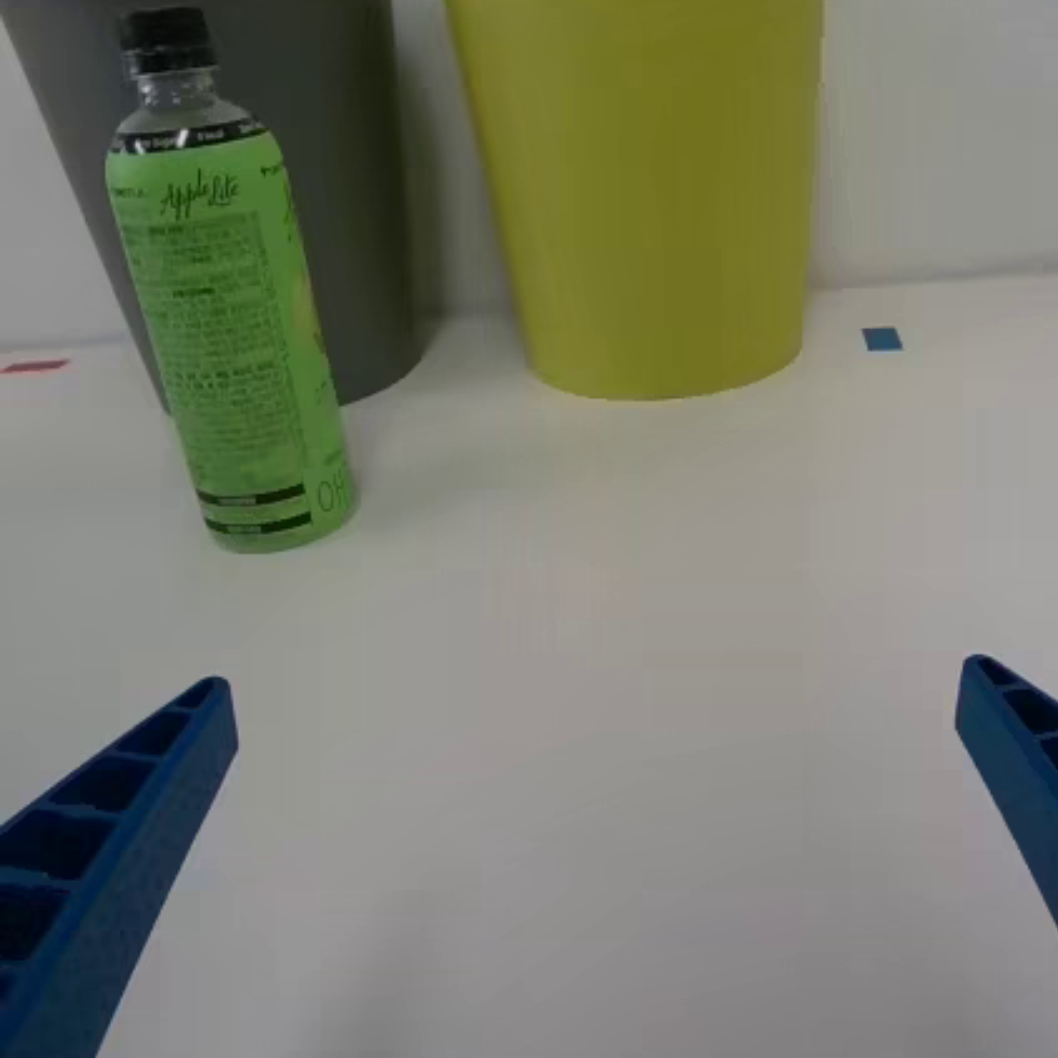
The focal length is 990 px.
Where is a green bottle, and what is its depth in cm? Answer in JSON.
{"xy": [206, 221], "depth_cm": 34.5}
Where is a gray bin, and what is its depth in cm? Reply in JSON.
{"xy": [314, 53], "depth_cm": 46.8}
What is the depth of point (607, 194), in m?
0.46
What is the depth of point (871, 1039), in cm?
19.5
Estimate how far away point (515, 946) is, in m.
0.22
